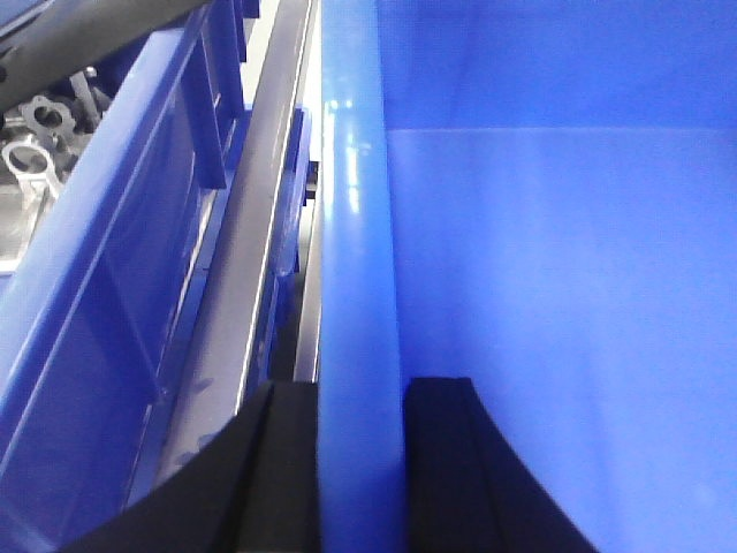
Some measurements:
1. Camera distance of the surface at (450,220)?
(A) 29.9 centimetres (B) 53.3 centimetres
A
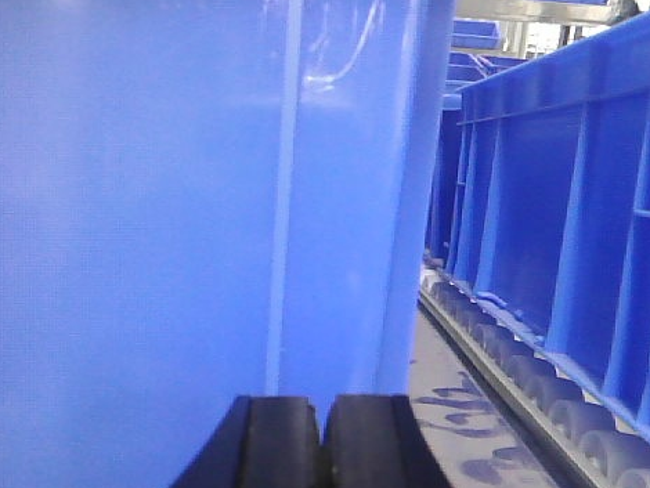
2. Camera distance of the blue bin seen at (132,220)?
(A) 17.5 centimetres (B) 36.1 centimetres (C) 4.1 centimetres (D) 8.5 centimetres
A
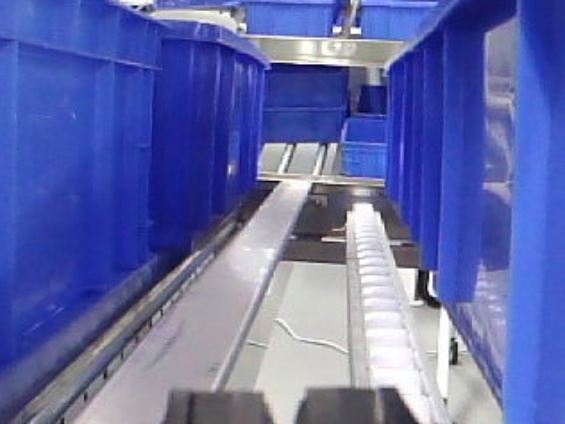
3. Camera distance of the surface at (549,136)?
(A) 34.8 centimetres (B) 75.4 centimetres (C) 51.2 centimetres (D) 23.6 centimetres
D
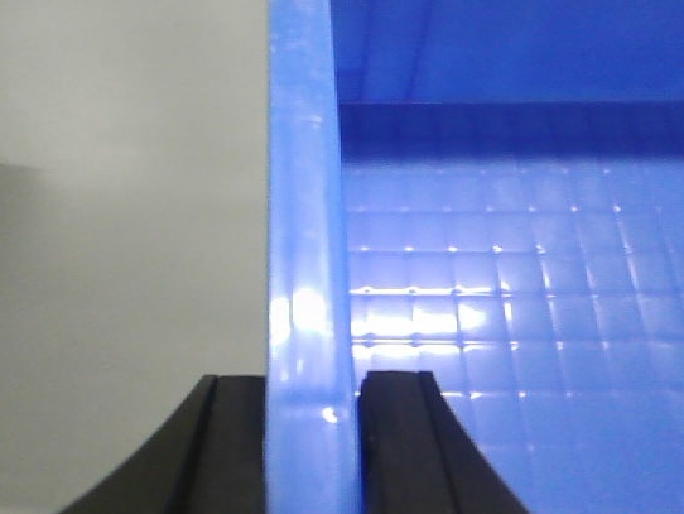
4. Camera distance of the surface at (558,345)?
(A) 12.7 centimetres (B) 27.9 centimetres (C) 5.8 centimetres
B
